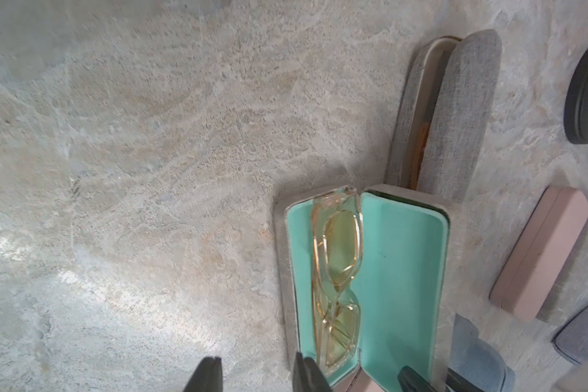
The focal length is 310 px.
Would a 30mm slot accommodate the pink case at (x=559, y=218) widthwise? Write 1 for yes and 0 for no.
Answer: 0
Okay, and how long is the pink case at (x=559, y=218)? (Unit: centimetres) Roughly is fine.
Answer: About 16cm.
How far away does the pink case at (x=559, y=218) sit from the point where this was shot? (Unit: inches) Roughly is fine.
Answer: Depth: 14in.
